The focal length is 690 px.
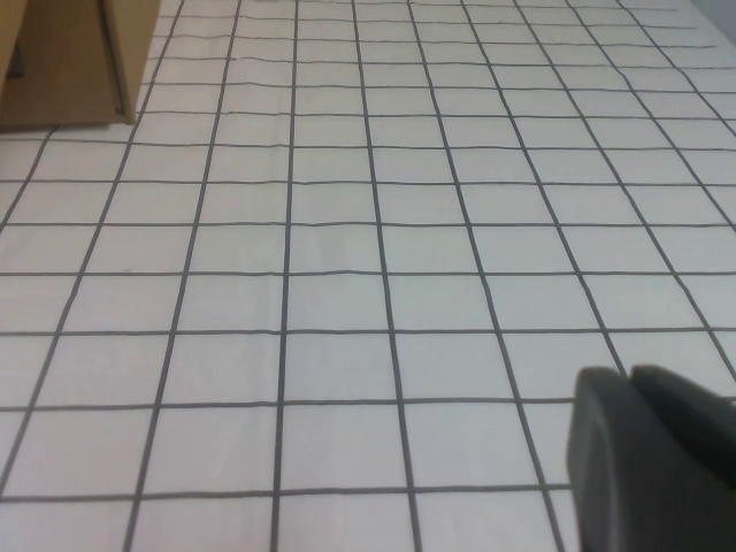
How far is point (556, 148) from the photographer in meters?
0.430

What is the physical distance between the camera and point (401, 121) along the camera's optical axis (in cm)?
44.6

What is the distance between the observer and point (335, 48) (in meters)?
0.519

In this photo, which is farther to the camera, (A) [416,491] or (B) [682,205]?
(B) [682,205]

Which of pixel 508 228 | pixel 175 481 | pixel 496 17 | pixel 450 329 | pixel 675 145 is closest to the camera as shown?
pixel 175 481

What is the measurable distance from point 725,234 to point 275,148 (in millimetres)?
255

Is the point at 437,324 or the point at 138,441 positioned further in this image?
the point at 437,324

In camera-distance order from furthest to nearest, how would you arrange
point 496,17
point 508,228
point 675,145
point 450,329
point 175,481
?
point 496,17 → point 675,145 → point 508,228 → point 450,329 → point 175,481

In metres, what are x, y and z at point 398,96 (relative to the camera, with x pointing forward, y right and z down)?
(0.470, 0.027, -0.127)

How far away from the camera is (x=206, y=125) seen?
43.0cm

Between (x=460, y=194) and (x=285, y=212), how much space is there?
0.324 ft

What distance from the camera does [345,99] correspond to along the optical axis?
1.522 ft

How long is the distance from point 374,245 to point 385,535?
155 millimetres

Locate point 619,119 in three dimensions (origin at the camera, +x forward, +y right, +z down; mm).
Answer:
(461, 172, -109)

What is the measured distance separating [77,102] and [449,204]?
0.224 metres

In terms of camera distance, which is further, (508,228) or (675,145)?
(675,145)

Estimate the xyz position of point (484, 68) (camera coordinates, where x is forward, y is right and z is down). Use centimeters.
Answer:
(50.6, 9.1, -15.6)

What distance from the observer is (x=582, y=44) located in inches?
21.51

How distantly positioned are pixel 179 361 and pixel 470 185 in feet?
0.641

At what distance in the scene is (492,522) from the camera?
0.245 m

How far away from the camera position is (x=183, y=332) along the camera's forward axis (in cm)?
30.3

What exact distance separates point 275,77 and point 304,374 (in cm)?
26.6

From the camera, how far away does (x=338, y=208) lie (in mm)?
374
